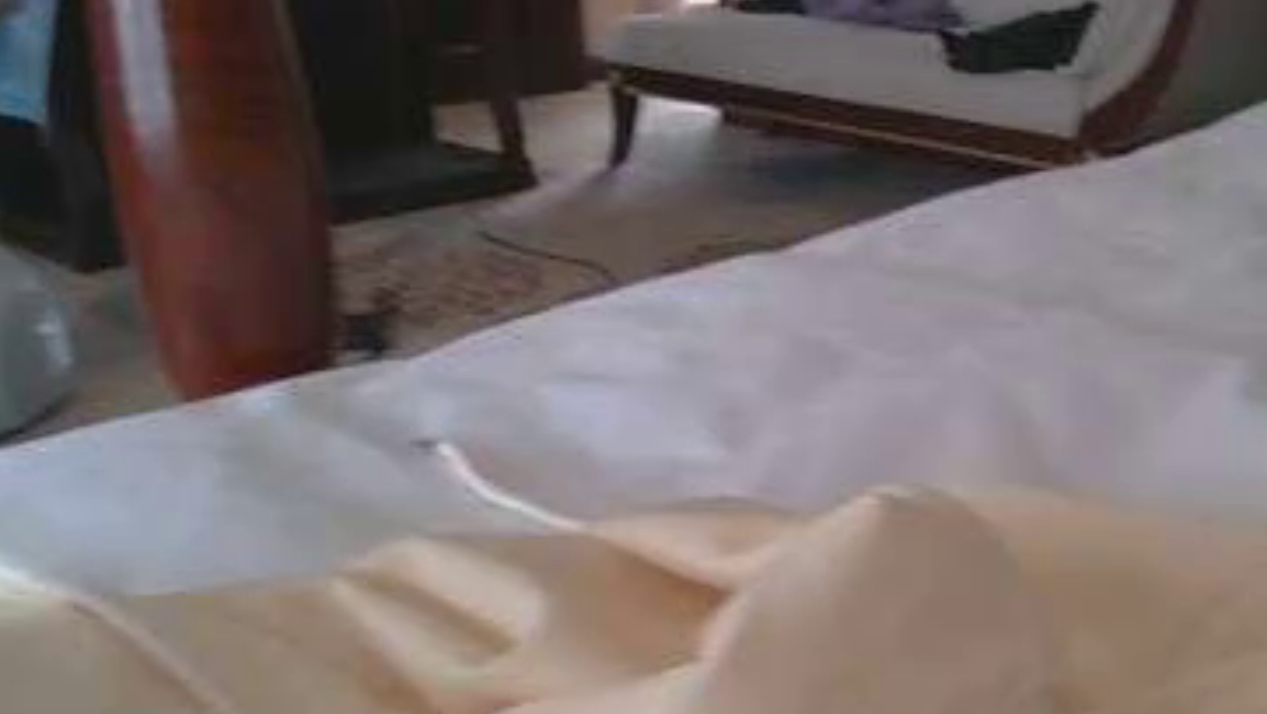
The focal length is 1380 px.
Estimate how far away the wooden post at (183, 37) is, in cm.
62.9
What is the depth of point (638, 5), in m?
5.20
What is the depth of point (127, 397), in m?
2.17
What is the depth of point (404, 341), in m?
2.45
